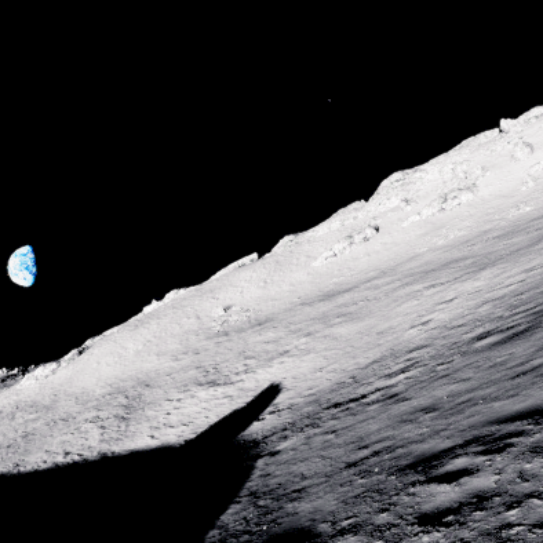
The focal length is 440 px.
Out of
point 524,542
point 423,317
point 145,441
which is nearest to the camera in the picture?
point 524,542

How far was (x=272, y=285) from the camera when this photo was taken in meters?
75.0

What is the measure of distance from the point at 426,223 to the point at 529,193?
1412 cm

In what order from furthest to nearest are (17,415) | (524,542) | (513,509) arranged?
1. (17,415)
2. (513,509)
3. (524,542)

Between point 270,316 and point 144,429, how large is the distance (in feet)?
96.4

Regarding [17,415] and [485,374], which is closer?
[485,374]

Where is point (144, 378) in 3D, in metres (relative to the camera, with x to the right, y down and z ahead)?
(-16.24, 13.73, 54.40)

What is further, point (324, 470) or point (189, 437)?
point (189, 437)

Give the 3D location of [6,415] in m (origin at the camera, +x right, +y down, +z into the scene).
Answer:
(-40.77, 22.29, 64.36)

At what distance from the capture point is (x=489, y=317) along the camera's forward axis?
19411mm

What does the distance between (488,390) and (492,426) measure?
8.96 ft

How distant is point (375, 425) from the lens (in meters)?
12.0

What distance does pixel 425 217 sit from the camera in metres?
71.5

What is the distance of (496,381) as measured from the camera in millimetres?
10335

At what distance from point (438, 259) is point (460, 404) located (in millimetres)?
43638

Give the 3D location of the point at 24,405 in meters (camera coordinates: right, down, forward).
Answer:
(-39.08, 21.39, 66.39)

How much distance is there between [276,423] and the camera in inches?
901

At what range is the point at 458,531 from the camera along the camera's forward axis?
4668 mm

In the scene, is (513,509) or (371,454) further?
(371,454)

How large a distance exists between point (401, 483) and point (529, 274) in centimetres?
2090

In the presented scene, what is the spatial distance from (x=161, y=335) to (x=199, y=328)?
724cm

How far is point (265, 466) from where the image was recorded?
46.8ft

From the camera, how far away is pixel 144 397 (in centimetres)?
4413
